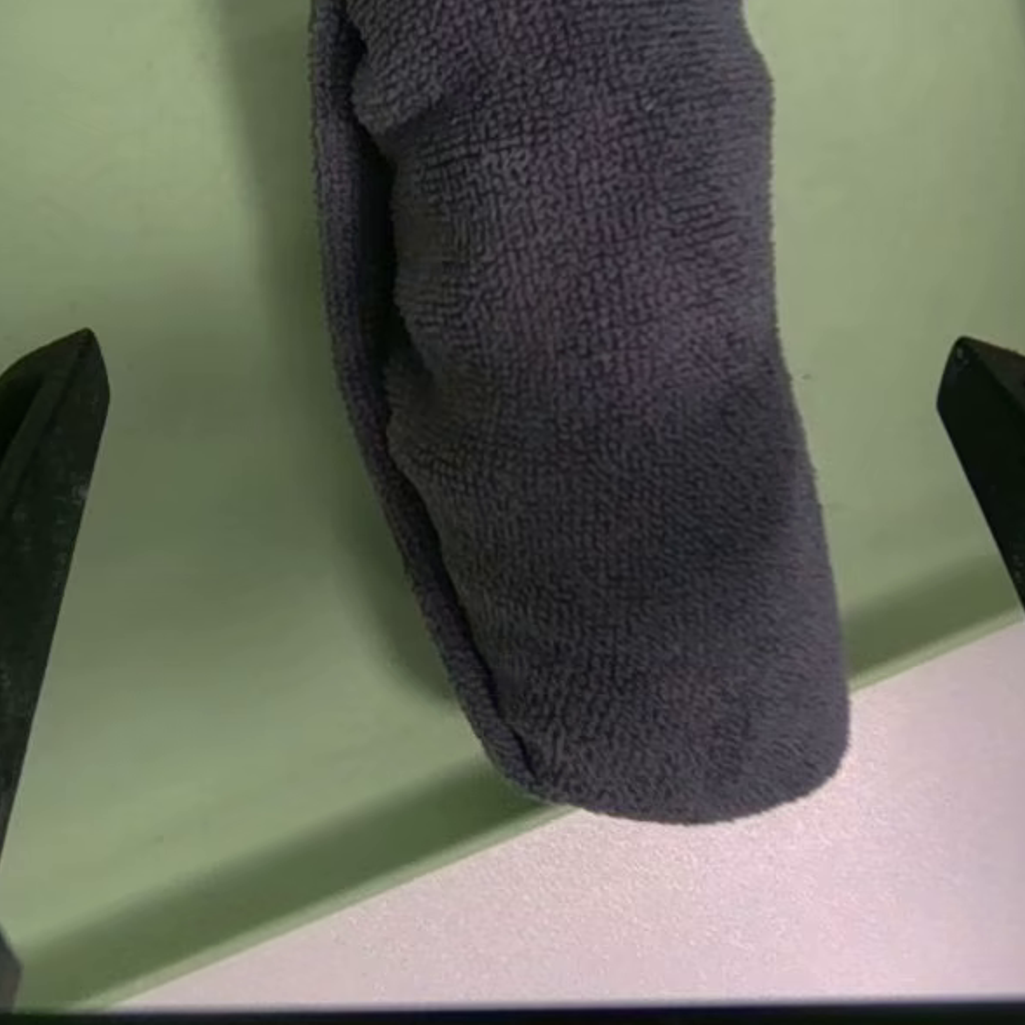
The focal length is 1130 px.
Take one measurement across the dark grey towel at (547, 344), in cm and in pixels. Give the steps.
True size ≈ 5.7 cm
Edge pixels: (339, 371), (776, 316)
Size in pixels = √((776 - 339)² + (371 - 316)²) = 440 px
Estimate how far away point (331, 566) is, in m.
0.174
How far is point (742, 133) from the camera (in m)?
0.128
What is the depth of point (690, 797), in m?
0.146
